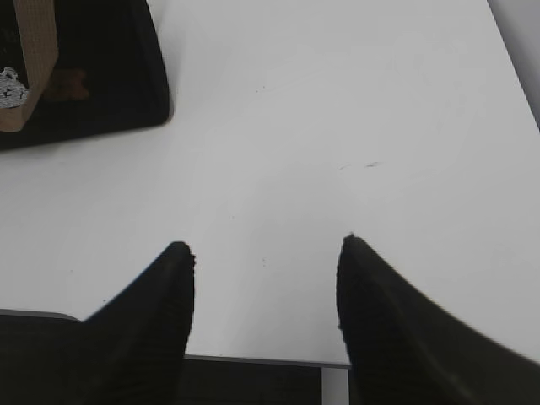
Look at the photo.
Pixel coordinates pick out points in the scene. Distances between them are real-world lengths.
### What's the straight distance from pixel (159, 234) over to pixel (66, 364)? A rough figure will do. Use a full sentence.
As the crow flies, pixel (159, 234) to pixel (66, 364) is 11 inches.

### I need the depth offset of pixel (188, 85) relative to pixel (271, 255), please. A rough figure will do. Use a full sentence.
The additional distance from the camera to pixel (188, 85), beyond pixel (271, 255), is 4 inches.

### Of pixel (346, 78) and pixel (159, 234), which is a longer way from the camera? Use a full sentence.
Out of pixel (346, 78) and pixel (159, 234), the one further from the camera is pixel (346, 78).

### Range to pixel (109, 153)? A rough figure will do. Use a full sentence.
In this image, the depth of pixel (109, 153) is roughly 15 inches.

